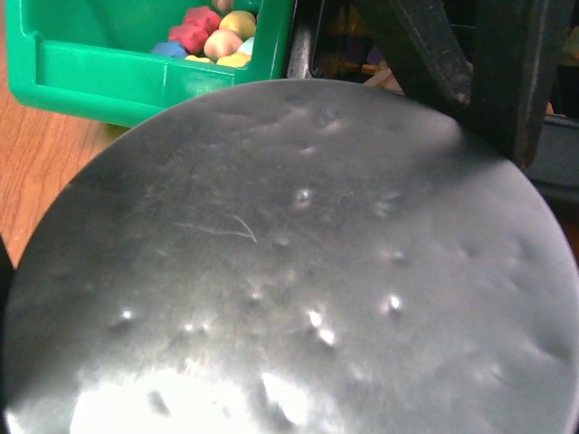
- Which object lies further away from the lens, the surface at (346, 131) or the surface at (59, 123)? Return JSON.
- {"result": "surface at (59, 123)"}
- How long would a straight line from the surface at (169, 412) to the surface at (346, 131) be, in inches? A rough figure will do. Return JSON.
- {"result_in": 2}
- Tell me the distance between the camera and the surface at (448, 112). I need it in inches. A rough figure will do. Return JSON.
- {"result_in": 3}
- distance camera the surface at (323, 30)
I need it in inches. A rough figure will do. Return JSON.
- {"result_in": 4}
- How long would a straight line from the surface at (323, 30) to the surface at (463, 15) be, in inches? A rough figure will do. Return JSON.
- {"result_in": 6}
